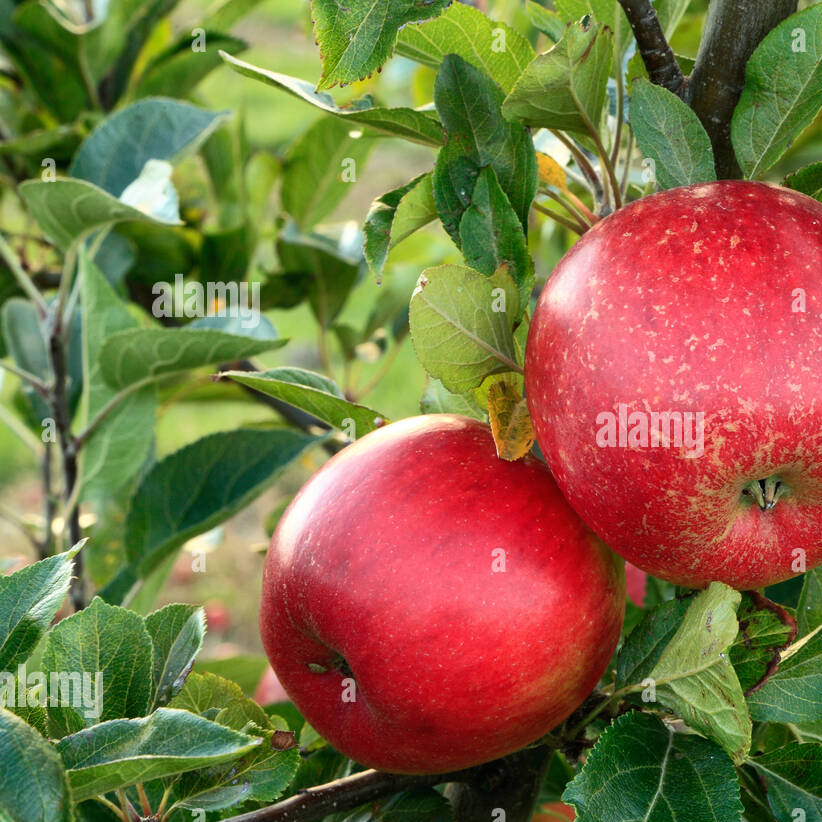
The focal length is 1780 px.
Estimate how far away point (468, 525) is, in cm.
36.4
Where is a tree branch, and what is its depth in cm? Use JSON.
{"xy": [264, 820], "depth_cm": 36.9}
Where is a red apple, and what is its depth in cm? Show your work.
Pixel: (720, 384)
Edges: (677, 189), (771, 583)
Size in pixels = √((771 - 677)² + (583 - 189)²) = 405 px
Actual size ≈ 7.8 cm
Distance = focal length · actual size / size in pixels = 1780 · 7.8 / 405 = 34.3 cm
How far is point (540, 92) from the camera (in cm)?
36.0
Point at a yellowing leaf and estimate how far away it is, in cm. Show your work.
Pixel: (508, 419)
Edges: (501, 377), (516, 459)
Size in pixels = √((516 - 501)² + (459 - 377)²) = 83 px
Actual size ≈ 1.8 cm
Distance = focal length · actual size / size in pixels = 1780 · 1.8 / 83 = 38.6 cm
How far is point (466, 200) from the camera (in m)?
0.369
